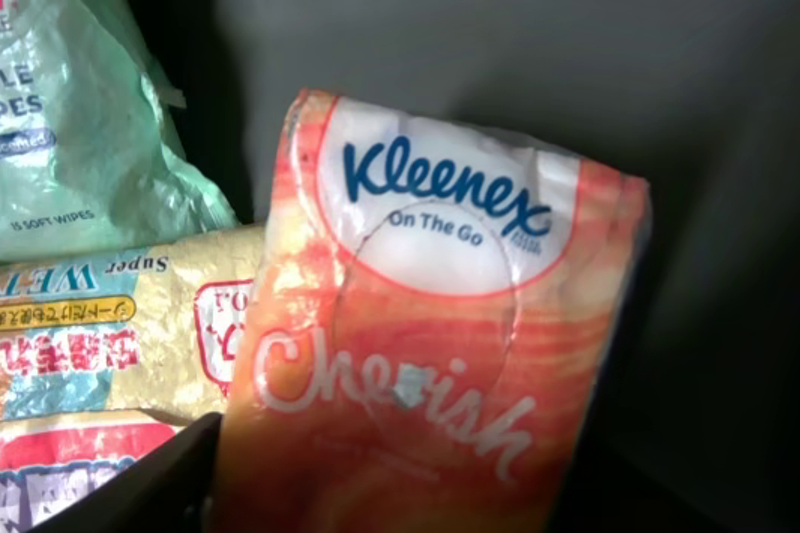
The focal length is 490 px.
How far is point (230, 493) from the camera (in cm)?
7.6
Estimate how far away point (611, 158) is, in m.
0.109
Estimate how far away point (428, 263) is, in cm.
6.4
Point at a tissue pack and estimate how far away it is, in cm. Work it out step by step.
Location: (424, 331)
Endpoints: (249, 311), (596, 380)
Size in pixels = √((596 - 249)² + (380 - 311)²) = 354 px
Actual size ≈ 5.0 cm
Distance = focal length × actual size / size in pixels = 490 × 5.0 / 354 = 6.9 cm
